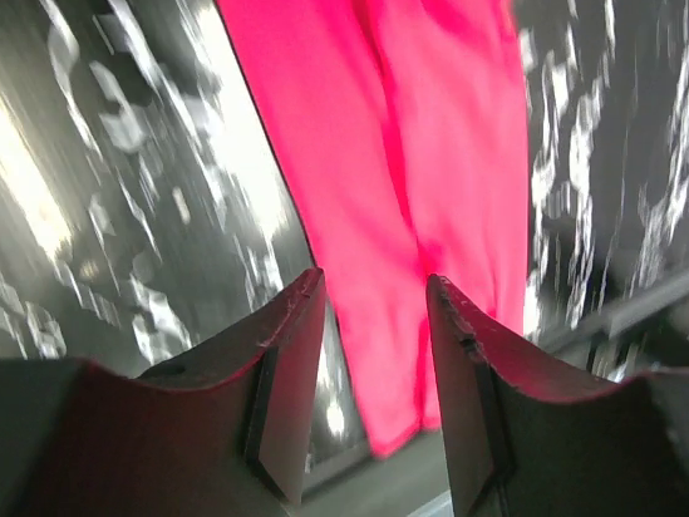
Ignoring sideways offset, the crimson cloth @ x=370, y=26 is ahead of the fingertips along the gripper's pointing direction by 6.4 inches.
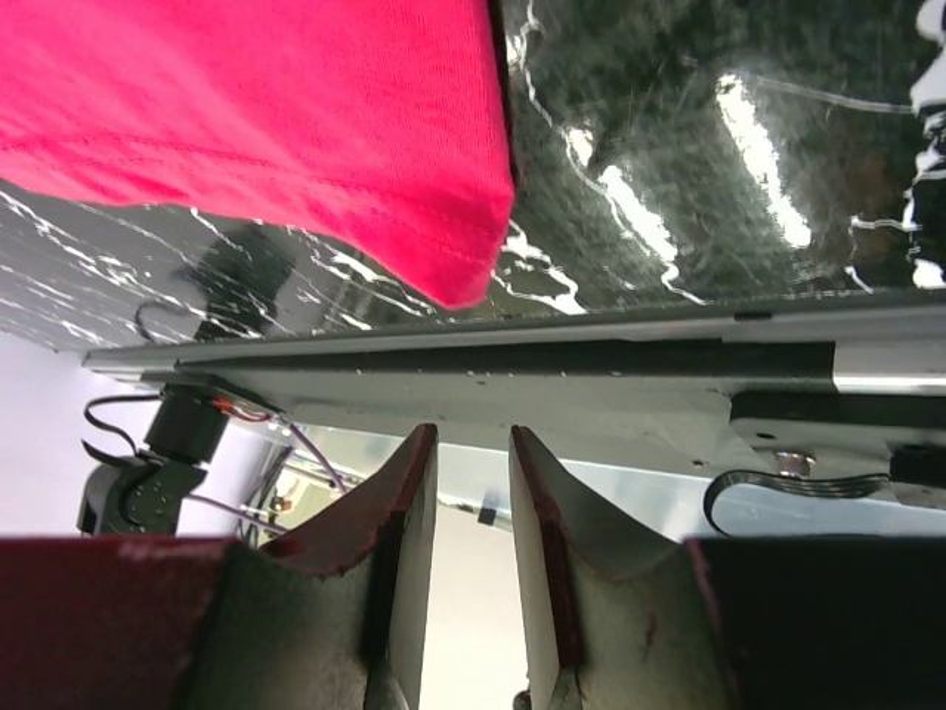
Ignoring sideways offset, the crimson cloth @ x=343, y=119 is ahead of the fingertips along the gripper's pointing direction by 1.1 inches.
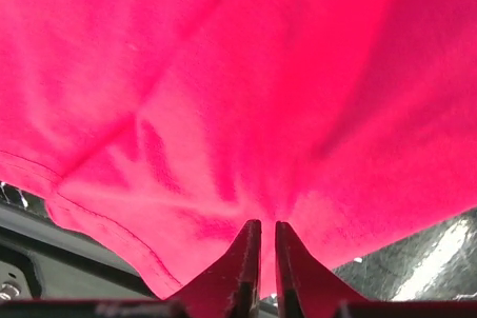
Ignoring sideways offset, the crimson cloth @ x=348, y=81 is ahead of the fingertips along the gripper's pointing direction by 1.2 inches.
